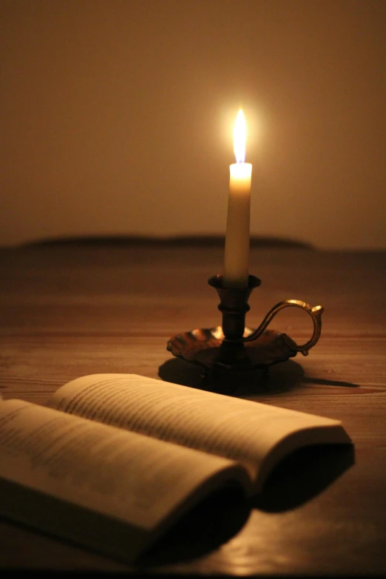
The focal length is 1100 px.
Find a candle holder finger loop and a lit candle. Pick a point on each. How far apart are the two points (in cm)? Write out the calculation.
Candle holder finger loop: pixel (296, 304), depth ≈ 93.6 cm
Lit candle: pixel (237, 213), depth ≈ 94.8 cm
Gap in the image plane ≈ 9.3 cm
Depth gap = 94.8 - 93.6 = 1.2 cm
Distance = √(gap in the image plane² + depth gap²) = √(9.3² + 1.2²) = 9.4 cm
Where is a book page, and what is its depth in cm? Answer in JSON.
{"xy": [197, 418], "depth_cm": 81.3}
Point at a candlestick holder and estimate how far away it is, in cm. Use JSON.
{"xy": [242, 337], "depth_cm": 97.0}
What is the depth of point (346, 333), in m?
1.12
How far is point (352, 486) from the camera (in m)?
0.79
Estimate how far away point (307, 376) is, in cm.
98.5
